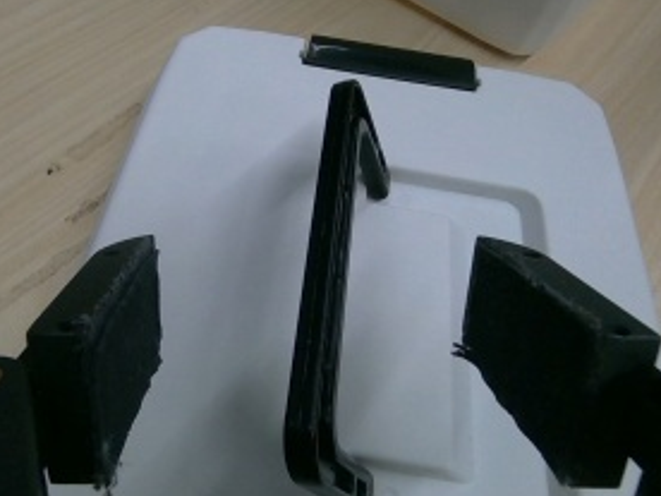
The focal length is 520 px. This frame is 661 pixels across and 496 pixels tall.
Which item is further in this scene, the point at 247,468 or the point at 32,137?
the point at 32,137

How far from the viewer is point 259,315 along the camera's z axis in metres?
0.153

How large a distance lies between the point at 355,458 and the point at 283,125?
11.4 centimetres

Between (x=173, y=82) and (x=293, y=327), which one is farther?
(x=173, y=82)

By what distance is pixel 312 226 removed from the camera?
120 mm

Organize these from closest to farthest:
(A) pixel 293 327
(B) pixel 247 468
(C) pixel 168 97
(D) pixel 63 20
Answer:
(B) pixel 247 468 < (A) pixel 293 327 < (C) pixel 168 97 < (D) pixel 63 20

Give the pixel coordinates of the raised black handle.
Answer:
(336,274)

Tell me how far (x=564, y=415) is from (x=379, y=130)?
13.3 cm

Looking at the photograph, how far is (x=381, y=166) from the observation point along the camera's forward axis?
6.83 inches

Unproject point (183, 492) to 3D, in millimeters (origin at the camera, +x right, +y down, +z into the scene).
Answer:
(-37, 61, 128)

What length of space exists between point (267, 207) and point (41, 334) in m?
0.111

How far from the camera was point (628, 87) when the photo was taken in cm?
26.6

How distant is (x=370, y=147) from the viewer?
0.161 meters

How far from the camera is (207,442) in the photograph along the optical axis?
0.134 metres

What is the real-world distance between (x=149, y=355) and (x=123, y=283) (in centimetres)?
1.6

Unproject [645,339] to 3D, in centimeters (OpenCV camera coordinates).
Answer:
(4.1, 1.2, 7.3)

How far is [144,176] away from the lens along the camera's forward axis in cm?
17.0

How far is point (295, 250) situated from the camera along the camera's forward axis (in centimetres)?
16.5
